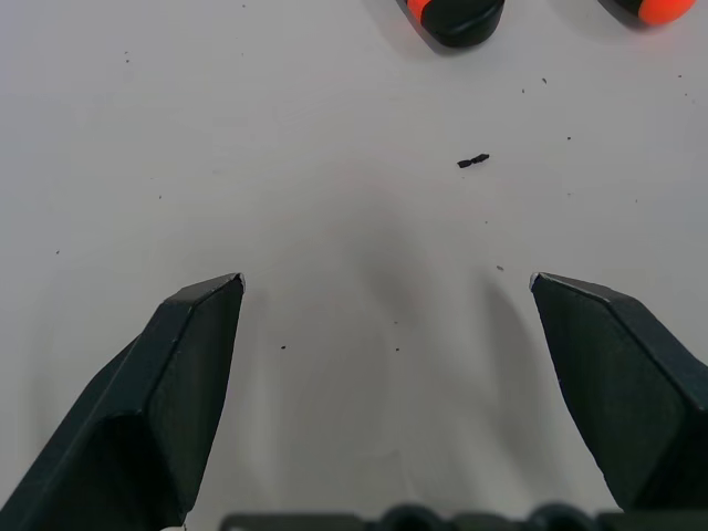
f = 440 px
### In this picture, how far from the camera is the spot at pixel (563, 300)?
Around 9.0 centimeters.

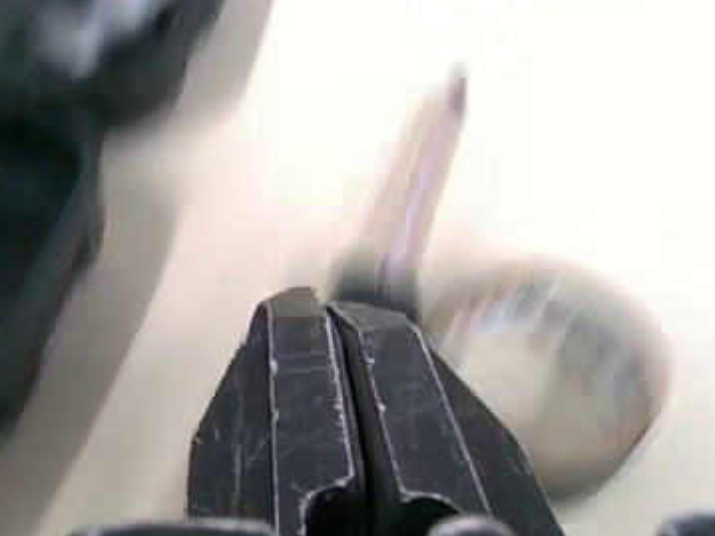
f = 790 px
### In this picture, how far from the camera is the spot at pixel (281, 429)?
Around 6.7 centimeters.

